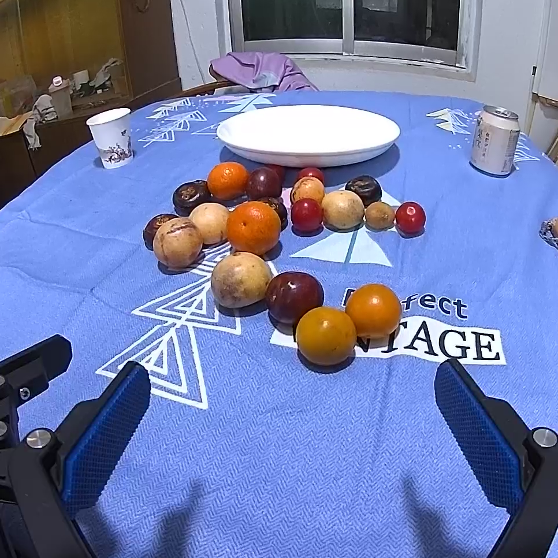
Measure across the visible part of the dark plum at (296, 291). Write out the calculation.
Physical size ≈ 4.0 cm
Endpoints: (270, 317), (313, 276)
Size in pixels = sqrt((313 - 270)^2 + (317 - 276)^2) = 59 px
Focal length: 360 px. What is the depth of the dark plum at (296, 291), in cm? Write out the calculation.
Distance from the camera = focal length * physical size / size in pixels = 360 * 4.0 / 59 = 24.4 cm
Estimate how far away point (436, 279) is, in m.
0.283
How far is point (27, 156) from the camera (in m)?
1.251
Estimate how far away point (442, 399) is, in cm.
10.4
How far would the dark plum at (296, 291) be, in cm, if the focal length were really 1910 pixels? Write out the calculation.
Distance from the camera = focal length * physical size / size in pixels = 1910 * 4.0 / 59 = 129.5 cm
